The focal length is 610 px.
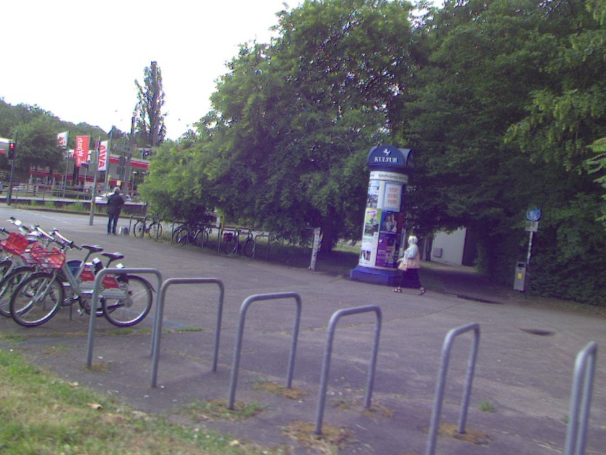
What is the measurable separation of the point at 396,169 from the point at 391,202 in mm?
984

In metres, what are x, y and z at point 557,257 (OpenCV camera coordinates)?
(8.13, 0.93, 19.93)

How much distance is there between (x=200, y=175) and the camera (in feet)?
69.3

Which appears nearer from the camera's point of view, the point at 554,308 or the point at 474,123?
the point at 554,308

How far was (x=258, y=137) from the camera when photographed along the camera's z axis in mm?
22135

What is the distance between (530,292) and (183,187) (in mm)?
12140

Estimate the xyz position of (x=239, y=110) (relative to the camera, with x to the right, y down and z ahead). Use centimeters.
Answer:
(-227, -399, 2167)

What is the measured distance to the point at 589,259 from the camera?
1898cm

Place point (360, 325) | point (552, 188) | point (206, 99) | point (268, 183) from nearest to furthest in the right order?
point (360, 325)
point (552, 188)
point (268, 183)
point (206, 99)

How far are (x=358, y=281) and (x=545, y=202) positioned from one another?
6462mm

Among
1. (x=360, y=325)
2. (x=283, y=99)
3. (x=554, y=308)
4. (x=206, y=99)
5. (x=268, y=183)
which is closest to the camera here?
(x=360, y=325)

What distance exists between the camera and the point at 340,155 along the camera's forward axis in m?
21.2

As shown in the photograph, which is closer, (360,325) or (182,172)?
(360,325)

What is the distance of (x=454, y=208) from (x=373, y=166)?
3041 mm

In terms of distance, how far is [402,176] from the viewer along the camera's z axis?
18.8m

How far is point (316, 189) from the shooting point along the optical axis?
20691 millimetres

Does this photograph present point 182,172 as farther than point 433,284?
Yes

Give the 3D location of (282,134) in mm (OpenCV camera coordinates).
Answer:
(-758, -3192, 21849)

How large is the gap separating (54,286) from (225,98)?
1526cm

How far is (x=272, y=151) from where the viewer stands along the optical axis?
22101 millimetres

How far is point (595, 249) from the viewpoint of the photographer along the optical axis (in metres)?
19.6

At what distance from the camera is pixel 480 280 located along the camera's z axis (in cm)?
2608

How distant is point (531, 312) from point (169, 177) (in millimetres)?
12326
